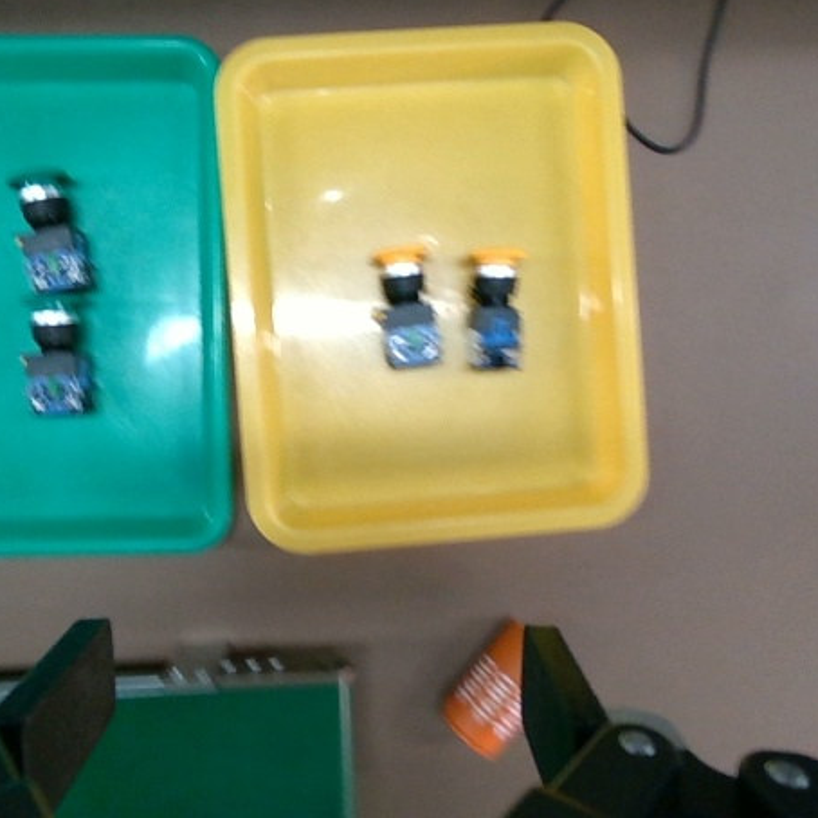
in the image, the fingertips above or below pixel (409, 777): above
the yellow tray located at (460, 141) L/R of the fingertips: right
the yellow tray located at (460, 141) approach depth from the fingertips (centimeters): 34
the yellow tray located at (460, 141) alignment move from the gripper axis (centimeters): 8 right and 19 up
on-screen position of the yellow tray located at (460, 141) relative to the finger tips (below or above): above
